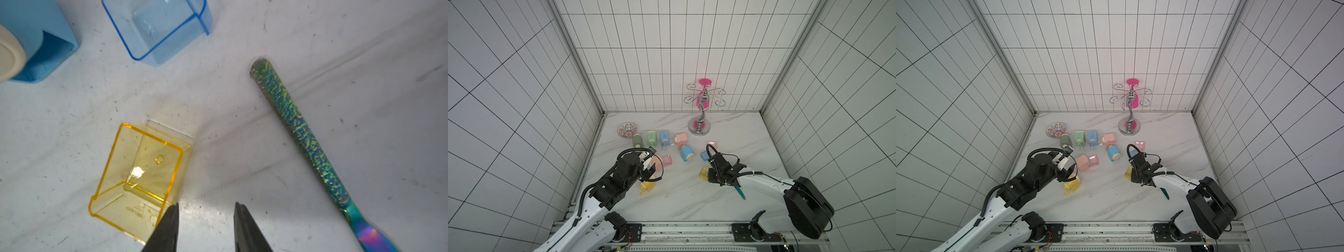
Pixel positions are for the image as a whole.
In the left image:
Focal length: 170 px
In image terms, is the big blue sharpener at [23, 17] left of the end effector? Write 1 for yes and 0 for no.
1
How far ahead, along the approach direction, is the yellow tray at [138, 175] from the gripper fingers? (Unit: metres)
0.040 metres from the fingertips.
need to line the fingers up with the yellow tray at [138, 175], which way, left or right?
Hmm, left.
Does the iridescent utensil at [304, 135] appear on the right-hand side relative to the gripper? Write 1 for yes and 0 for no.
1
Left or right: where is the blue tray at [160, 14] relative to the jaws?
Looks like left.
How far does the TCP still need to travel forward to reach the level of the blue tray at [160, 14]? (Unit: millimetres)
Close to 89 millimetres.
